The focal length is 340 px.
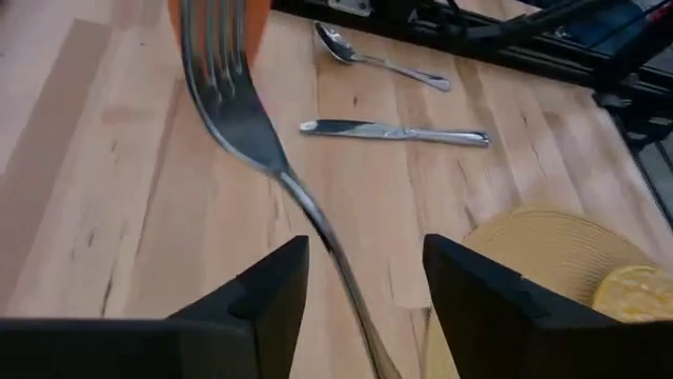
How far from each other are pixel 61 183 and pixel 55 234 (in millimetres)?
37

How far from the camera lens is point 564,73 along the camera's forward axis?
0.494 meters

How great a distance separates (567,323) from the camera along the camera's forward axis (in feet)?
0.182

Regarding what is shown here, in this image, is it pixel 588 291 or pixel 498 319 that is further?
pixel 588 291

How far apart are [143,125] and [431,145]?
0.269 m

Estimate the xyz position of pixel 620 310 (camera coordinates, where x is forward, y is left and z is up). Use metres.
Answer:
(0.322, -0.270, -0.112)

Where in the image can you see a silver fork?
[247,125]

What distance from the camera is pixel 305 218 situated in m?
0.277

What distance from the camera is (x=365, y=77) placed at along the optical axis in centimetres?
37.7

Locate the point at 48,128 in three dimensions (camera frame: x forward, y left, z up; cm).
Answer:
(24.7, 21.3, 4.7)

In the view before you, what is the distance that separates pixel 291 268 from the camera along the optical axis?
0.079m

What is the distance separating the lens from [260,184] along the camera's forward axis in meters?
0.278

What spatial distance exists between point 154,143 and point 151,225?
70mm

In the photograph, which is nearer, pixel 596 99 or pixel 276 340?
pixel 276 340

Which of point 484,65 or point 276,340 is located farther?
point 484,65

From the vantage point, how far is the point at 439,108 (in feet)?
1.279

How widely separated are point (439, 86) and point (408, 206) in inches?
6.98

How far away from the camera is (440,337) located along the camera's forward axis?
26.3cm
